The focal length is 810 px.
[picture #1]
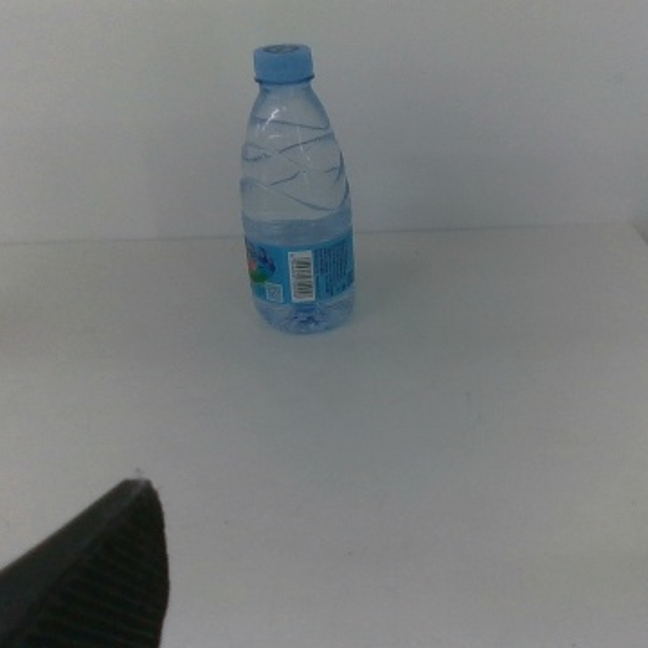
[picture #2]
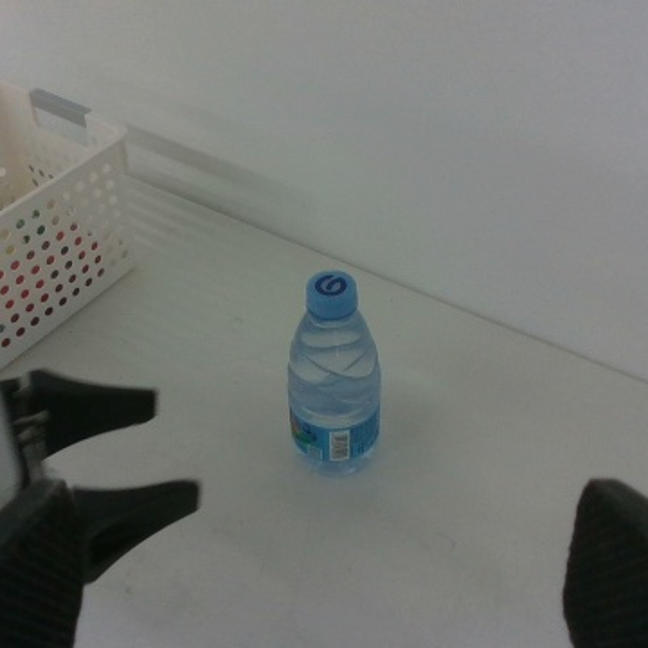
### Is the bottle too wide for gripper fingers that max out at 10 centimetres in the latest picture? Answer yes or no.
No.

